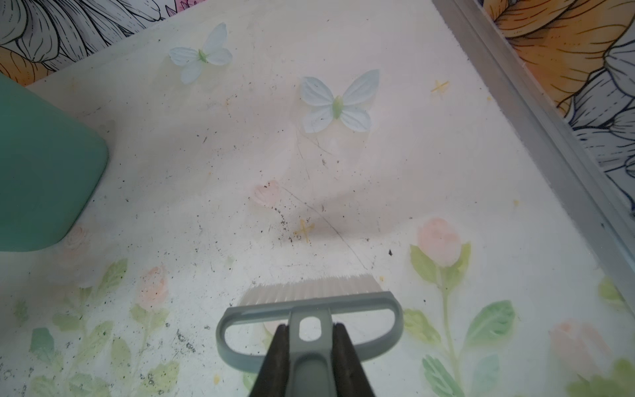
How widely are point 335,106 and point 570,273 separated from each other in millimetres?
285

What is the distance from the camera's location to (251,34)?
1.130ft

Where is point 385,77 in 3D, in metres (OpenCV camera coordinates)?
(0.095, -0.158, 0.285)

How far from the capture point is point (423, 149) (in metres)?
0.254

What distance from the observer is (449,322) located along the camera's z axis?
8.27 inches

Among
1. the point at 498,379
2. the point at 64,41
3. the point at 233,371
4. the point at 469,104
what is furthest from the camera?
the point at 64,41

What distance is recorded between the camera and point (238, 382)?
0.755 ft

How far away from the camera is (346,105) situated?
28.5cm

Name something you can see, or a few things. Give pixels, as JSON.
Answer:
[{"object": "brush", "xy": [309, 305]}]

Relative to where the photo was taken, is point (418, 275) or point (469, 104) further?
point (469, 104)

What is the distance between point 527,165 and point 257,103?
0.324 metres

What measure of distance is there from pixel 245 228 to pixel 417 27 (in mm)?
332

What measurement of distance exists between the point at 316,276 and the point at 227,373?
13.3 centimetres

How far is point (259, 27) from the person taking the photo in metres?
0.345

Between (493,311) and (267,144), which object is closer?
(493,311)

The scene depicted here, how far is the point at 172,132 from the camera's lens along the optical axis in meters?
0.326

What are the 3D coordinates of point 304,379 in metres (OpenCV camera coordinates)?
(-0.002, 0.046, 0.064)

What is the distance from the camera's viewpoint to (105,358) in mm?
262
